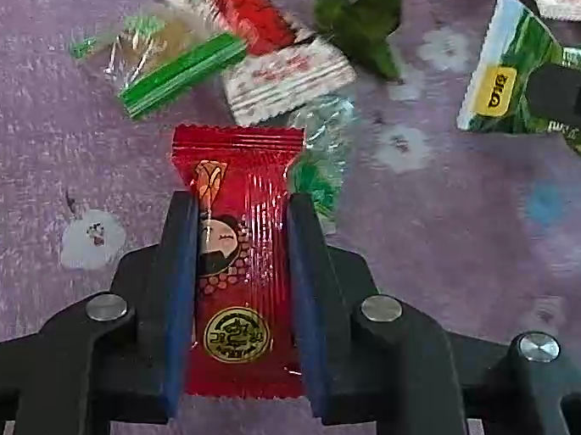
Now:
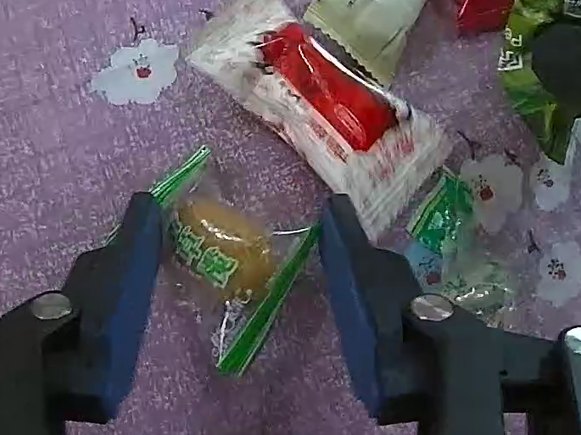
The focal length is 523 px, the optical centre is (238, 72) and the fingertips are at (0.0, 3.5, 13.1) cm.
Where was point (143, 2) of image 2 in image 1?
out of view
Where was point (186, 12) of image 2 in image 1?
out of view
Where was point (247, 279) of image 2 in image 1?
[167, 36]
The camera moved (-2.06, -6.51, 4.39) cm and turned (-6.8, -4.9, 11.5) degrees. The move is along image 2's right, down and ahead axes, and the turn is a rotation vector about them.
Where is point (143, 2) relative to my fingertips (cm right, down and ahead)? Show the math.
In image 1: out of view, so can't triangulate
Depth by eye ≈ 17.1 cm
Right of the camera = (x - centre x) * depth / focal length = (143 - 238) * 17.1 / 523 = -3.1 cm
Down from the camera = (y - centre y) * depth / focal length = (2 - 72) * 17.1 / 523 = -2.3 cm
Offset = (right, down, depth) - fingertips = (-3.1, -2.3, 17.1) - (0.0, 3.5, 13.1) = (-3.1, -5.8, 4.0) cm
Would closing now pinch that exact spot? no
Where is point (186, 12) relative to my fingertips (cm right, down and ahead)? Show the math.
In image 1: out of view, so can't triangulate
Depth by eye ≈ 16.9 cm
Right of the camera = (x - centre x) * depth / focal length = (186 - 238) * 16.9 / 523 = -1.7 cm
Down from the camera = (y - centre y) * depth / focal length = (12 - 72) * 16.9 / 523 = -1.9 cm
Offset = (right, down, depth) - fingertips = (-1.7, -1.9, 16.9) - (0.0, 3.5, 13.1) = (-1.7, -5.4, 3.8) cm
Would closing now pinch that exact spot? no
